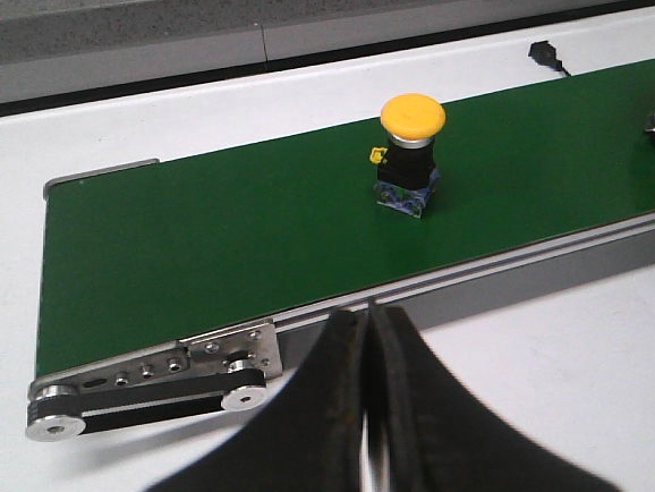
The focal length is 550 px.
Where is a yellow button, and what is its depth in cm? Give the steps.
Pixel: (414, 117)
Edge pixels: (381, 116), (444, 116)
Span in pixels = 444 - 381 = 63 px
Physical span ≈ 3.7 cm
Depth = focal length × physical span / span in pixels = 550 × 3.7 / 63 = 32.3 cm
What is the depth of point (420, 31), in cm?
61.6
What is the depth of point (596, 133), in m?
0.421
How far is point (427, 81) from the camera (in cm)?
57.6
